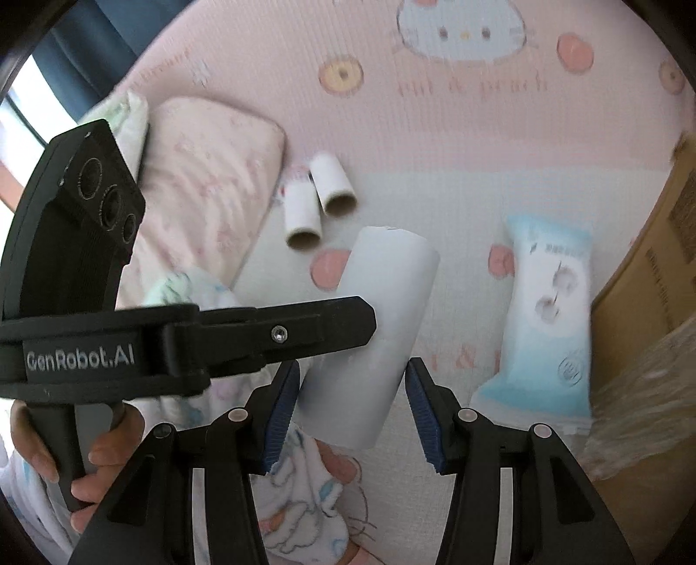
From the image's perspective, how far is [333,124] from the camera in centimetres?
35.0

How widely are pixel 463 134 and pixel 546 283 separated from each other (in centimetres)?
22.9

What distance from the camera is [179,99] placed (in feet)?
1.017

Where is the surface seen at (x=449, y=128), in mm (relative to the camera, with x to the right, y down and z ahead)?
(129, -211, 284)

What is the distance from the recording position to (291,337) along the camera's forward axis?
7.5 centimetres

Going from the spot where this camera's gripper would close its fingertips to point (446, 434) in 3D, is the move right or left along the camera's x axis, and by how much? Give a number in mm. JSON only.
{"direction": "right", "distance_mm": 29}

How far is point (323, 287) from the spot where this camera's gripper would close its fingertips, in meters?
0.156

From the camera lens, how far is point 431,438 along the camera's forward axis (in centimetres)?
7.6

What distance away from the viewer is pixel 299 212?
31.0 centimetres

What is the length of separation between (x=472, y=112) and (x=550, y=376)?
31.6cm

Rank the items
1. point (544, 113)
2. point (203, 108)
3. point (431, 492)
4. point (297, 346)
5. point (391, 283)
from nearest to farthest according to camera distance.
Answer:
point (297, 346) → point (391, 283) → point (431, 492) → point (544, 113) → point (203, 108)

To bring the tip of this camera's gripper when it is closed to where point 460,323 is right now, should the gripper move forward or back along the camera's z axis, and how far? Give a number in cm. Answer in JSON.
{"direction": "forward", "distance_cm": 7.9}

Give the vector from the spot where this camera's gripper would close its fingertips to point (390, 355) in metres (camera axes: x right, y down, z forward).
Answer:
(0.015, -0.010, -0.023)

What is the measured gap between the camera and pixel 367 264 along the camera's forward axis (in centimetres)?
11.6

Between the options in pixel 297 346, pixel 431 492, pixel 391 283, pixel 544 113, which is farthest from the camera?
pixel 544 113

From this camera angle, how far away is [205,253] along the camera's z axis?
0.337m

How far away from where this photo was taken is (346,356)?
10.3 centimetres

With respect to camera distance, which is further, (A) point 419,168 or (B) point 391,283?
(A) point 419,168

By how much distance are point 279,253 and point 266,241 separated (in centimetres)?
4.0

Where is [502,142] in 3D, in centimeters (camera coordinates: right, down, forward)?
(19.1, -18.7, 25.7)

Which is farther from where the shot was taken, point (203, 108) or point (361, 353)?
point (203, 108)

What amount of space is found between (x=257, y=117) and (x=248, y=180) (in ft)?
0.400

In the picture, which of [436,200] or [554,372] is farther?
[436,200]

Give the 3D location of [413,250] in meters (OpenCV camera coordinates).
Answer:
(0.028, -0.018, 0.115)

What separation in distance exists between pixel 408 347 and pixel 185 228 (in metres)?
0.366

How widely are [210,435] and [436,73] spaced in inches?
15.78

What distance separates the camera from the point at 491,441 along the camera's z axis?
6.1cm
